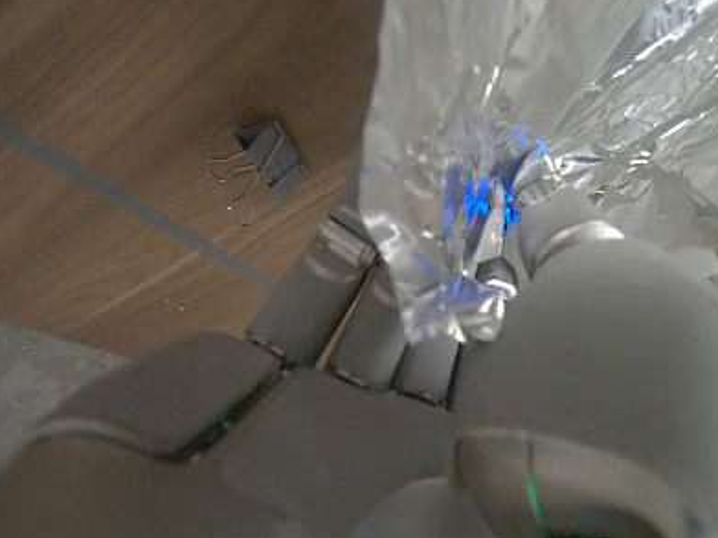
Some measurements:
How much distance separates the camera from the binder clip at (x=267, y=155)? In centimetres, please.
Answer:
Looks like 33.5 cm.
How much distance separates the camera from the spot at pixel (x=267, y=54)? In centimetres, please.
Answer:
Looks like 29.0 cm.
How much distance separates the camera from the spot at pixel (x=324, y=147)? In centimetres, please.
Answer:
Looks like 34.5 cm.
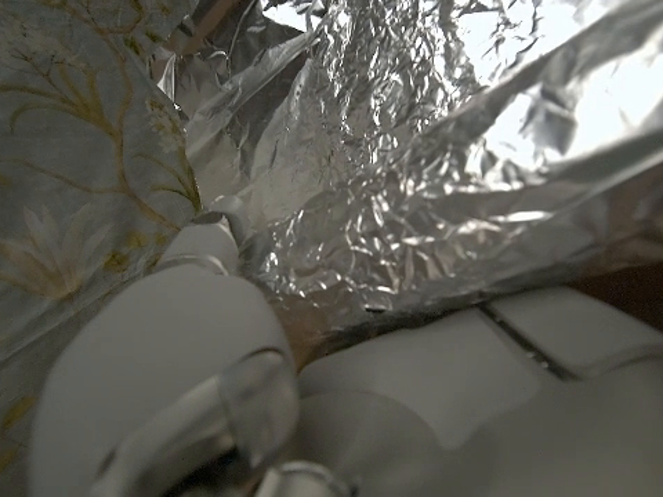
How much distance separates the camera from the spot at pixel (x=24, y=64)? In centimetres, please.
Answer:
Looks like 39.7 cm.
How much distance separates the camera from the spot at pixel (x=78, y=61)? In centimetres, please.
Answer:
Looks like 44.2 cm.
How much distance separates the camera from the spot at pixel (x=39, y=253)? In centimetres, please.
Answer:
Looks like 36.3 cm.
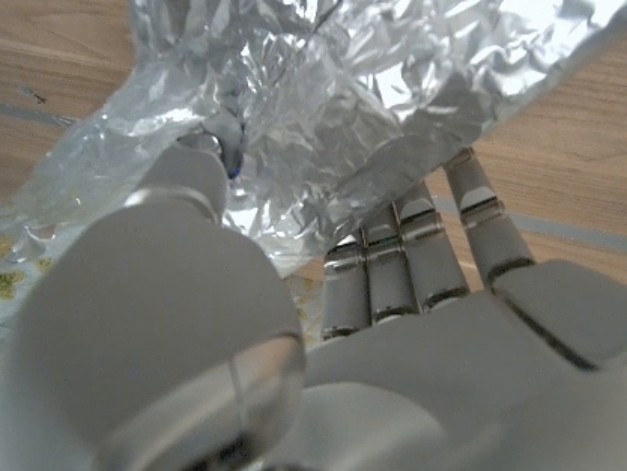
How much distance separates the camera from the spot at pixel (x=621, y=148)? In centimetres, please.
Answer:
Looks like 17.9 cm.
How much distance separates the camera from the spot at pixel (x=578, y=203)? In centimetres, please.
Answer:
Looks like 22.6 cm.
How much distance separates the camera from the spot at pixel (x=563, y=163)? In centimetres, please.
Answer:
Looks like 20.2 cm.
